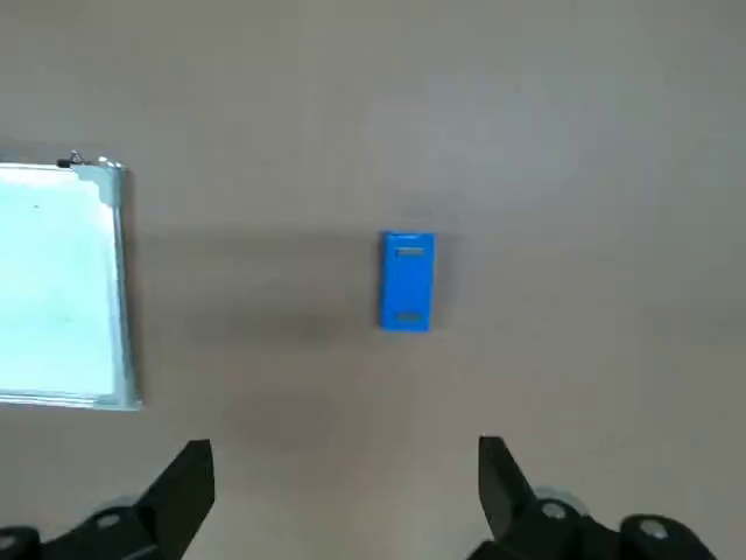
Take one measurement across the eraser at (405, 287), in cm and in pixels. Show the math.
Physical size: about 10.9 cm
Edge pixels: (403, 331), (409, 231)
Apparent size = sqrt((409 - 403)^2 + (331 - 231)^2) = 100 px
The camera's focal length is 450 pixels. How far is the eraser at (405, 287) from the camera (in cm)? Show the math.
Distance from the camera = focal length * physical size / apparent size = 450 * 10.9 / 100 = 49.0 cm
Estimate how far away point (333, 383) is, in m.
0.55
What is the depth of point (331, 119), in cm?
48.4
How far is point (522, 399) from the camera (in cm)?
53.7
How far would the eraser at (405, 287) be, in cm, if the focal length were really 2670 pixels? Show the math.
Distance from the camera = focal length * physical size / apparent size = 2670 * 10.9 / 100 = 291.0 cm
